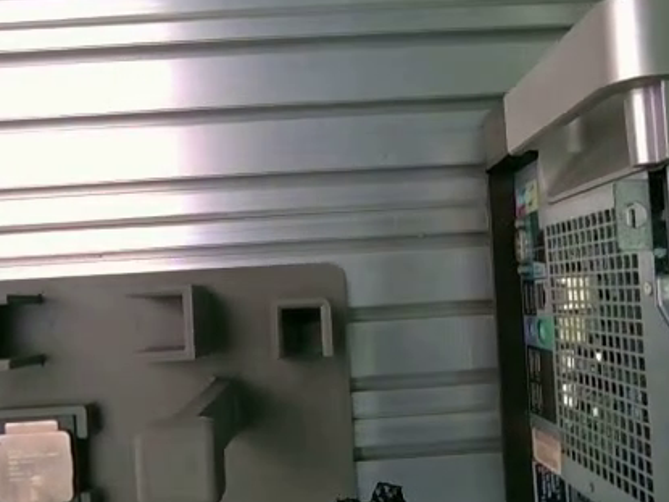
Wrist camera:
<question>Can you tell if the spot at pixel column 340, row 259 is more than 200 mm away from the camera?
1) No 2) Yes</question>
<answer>2</answer>
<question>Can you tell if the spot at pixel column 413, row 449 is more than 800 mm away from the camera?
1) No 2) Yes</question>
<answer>1</answer>
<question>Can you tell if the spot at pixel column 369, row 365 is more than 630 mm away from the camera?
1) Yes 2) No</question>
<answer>2</answer>
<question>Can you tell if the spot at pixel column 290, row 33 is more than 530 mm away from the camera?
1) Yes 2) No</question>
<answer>2</answer>
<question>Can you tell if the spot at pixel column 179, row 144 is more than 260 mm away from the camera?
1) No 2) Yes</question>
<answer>2</answer>
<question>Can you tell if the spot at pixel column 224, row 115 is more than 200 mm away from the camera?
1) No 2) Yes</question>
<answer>2</answer>
